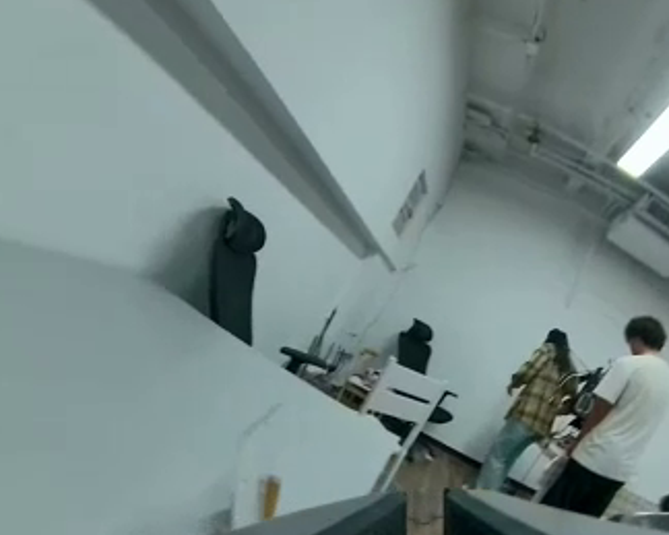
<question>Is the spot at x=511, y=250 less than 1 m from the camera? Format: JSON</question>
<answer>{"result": false}</answer>
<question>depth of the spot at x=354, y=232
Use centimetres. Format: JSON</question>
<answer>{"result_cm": 216.6}</answer>
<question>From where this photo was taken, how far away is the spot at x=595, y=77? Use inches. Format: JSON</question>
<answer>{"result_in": 61.8}</answer>
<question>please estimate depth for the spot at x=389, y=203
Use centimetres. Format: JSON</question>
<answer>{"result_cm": 211.4}</answer>
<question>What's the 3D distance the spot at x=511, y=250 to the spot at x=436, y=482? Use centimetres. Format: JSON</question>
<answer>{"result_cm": 222.8}</answer>
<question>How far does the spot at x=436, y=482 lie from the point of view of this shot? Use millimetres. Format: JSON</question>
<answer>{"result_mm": 1845}</answer>
